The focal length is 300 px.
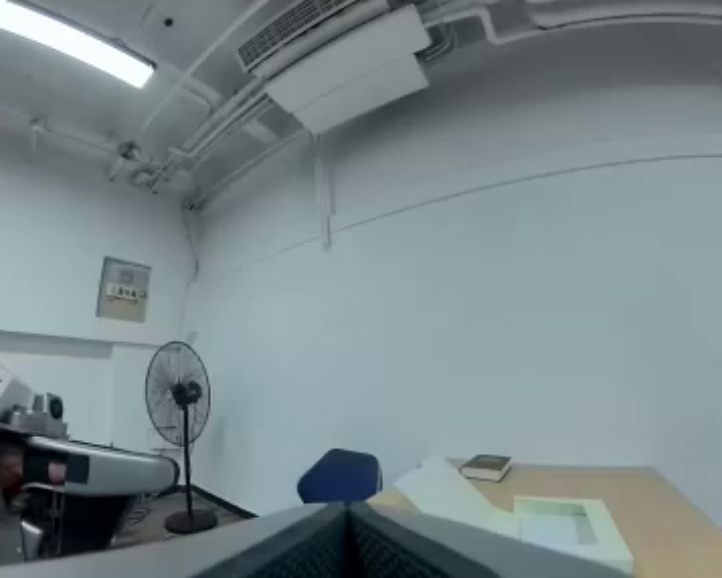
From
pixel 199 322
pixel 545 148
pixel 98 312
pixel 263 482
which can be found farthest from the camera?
pixel 199 322

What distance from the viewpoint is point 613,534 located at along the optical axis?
374 mm

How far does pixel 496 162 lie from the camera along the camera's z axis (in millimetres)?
1624

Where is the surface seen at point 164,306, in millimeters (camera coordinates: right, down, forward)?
(-1923, 102, 2700)

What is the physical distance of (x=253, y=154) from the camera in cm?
281.5

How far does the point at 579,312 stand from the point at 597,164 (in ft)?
2.54

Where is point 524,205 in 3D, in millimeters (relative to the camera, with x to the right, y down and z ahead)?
(820, -448, 1469)

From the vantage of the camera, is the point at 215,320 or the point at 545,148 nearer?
the point at 545,148

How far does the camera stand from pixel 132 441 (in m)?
2.10

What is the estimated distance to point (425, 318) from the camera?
1586 mm

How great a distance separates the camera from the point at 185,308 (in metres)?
2.89

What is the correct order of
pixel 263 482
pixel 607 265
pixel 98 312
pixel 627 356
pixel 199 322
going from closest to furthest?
pixel 627 356 < pixel 607 265 < pixel 263 482 < pixel 98 312 < pixel 199 322

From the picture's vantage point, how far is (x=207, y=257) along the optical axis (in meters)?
2.98

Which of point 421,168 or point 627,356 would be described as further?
point 421,168

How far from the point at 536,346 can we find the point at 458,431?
0.55m

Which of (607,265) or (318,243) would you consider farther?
(318,243)

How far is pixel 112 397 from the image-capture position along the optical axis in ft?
6.85

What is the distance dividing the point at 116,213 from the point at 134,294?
803mm

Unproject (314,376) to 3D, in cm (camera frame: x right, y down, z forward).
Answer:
(-29.9, 55.5, 186.9)

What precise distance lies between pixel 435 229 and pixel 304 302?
38.59 inches

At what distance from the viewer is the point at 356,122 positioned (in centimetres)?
233.3

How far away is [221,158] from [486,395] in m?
3.00

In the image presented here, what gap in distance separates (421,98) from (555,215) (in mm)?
1301
